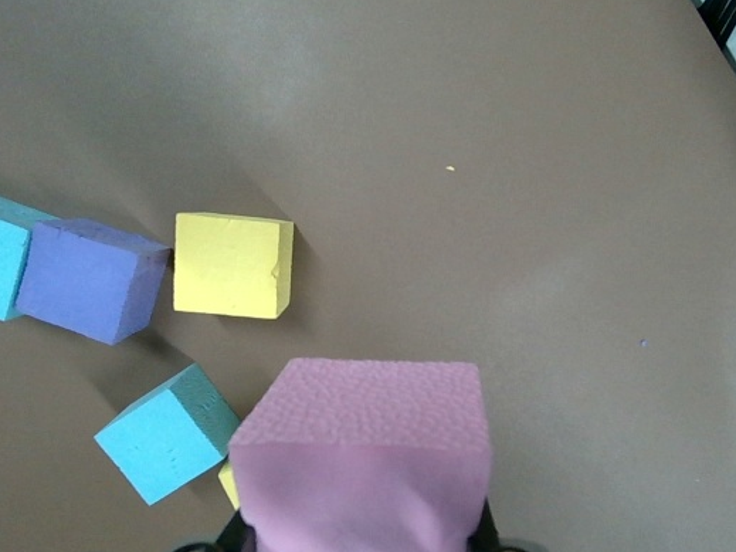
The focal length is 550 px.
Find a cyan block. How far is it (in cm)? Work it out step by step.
Position in the image: (169, 434)
Endpoints: (122, 473), (223, 397)
Size in the image = sqrt((223 - 122)^2 + (473 - 397)^2) = 126 px
True size: about 8.1 cm
Depth = focal length * true size / size in the image = 550 * 8.1 / 126 = 35.4 cm
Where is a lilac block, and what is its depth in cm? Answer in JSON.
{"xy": [91, 284], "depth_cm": 32.8}
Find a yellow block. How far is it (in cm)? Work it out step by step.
Position in the image: (233, 260)
Endpoints: (230, 313), (235, 216)
Size in the image = sqrt((235 - 230)^2 + (313 - 216)^2) = 97 px
True size: about 5.9 cm
Depth = focal length * true size / size in the image = 550 * 5.9 / 97 = 33.5 cm
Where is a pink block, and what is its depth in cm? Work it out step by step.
Position in the image: (359, 456)
Endpoints: (241, 506), (482, 506)
Size in the image = 482 - 241 = 241 px
True size: about 5.5 cm
Depth = focal length * true size / size in the image = 550 * 5.5 / 241 = 12.6 cm
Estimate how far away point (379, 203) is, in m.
0.386
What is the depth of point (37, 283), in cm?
32.6
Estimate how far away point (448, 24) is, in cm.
36.5
